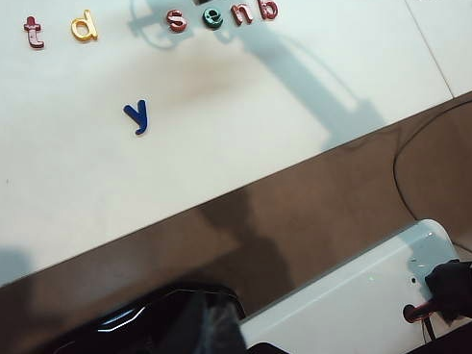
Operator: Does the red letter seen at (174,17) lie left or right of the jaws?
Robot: Left.
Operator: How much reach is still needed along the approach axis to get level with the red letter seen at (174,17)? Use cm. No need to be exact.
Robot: 43 centimeters.
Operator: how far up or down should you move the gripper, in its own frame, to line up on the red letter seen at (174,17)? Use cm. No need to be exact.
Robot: 4 centimeters down.
